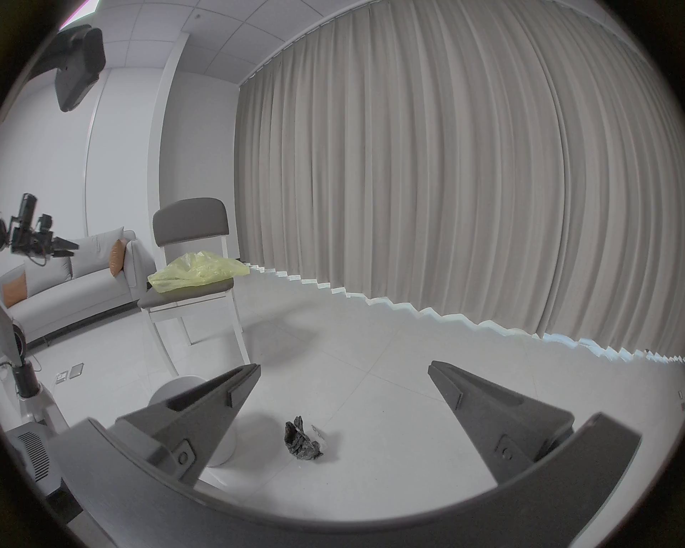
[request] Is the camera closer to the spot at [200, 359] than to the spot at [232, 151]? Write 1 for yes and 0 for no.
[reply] 1
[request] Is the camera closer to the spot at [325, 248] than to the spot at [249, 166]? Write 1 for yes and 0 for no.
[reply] 1
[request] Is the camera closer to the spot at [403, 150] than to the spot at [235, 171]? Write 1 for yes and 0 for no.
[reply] 1
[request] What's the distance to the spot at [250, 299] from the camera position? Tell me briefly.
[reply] 1.51 m.
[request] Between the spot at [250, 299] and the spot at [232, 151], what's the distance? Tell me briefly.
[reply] Roughly 2.31 m in a straight line.
